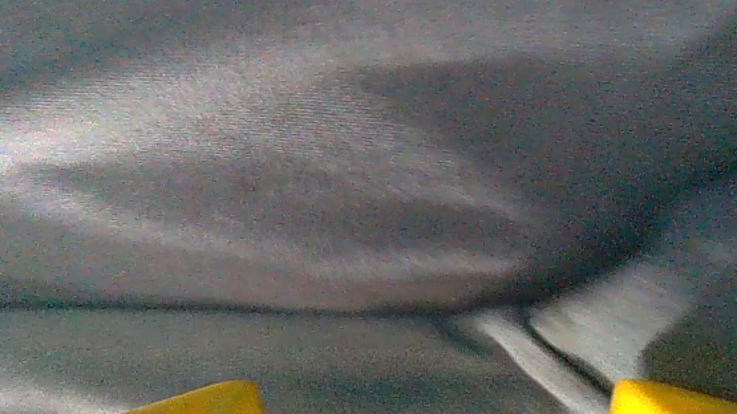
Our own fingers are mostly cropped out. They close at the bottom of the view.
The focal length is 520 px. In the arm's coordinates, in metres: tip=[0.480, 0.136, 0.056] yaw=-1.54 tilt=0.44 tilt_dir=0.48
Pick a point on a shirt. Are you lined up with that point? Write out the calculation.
Shirt: at (399, 155)
Spot straight below the gripper: (456, 358)
Gap right in the image: about -0.015 m
Gap up in the image: about 0.046 m
Image right, in the arm's axes = (cos(yaw), sin(yaw)) = (cos(-1.54), sin(-1.54)) = (0.031, -1.000)
Image up, in the arm's axes = (-sin(yaw), cos(yaw)) = (1.000, 0.031)
Move = gap right * image right + gap up * image up = -0.015 * (0.031, -1.000) + 0.046 * (1.000, 0.031) = (0.046, 0.016) m
New position = tip + move = (0.480, 0.136) + (0.046, 0.016) = (0.526, 0.152) m
Length of the move = sqrt(0.046^2 + 0.016^2) = 0.049 m
Lined up (within 0.02 m)? 0.049 >= 0.02, so no
